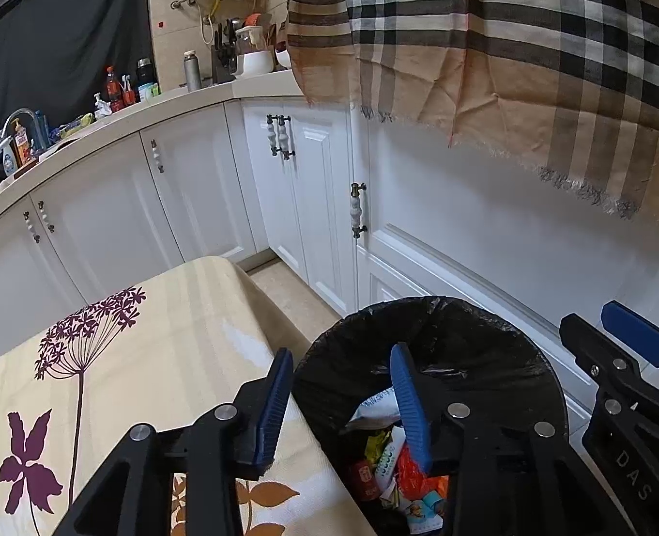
| depth to the cloth-covered counter located at (144, 343) (cm) | 21.1 |
| the point at (403, 39) depth value (cm) | 26.1 |
| estimated depth of the point at (247, 113) (cm) | 86.0 |
| the point at (413, 121) distance from viewpoint (cm) | 30.9 |
